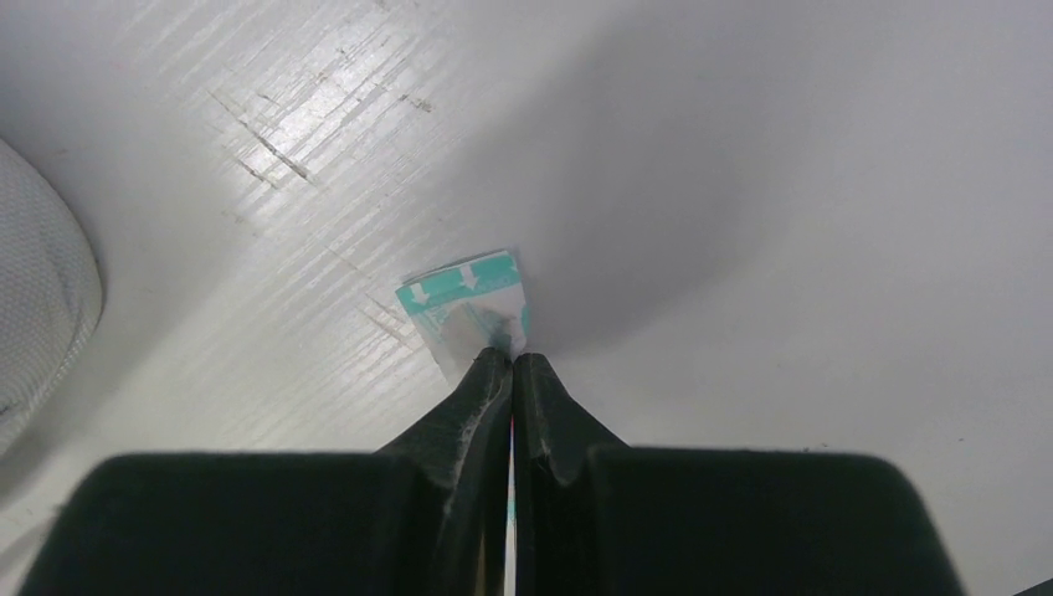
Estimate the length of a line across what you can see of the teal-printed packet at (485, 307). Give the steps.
Physical size ≈ 3.1 cm
Endpoints: (423, 335), (521, 291)
Size in the image = sqrt((521 - 423)^2 + (335 - 291)^2) = 107 px
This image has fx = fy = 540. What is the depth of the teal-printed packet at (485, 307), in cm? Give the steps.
Distance from the camera = focal length * physical size / size in the image = 540 * 3.1 / 107 = 15.6 cm
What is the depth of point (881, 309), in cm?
16.0
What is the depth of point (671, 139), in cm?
13.5
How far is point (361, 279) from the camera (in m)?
0.146
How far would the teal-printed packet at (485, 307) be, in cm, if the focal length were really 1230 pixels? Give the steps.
Distance from the camera = focal length * physical size / size in the image = 1230 * 3.1 / 107 = 35.6 cm
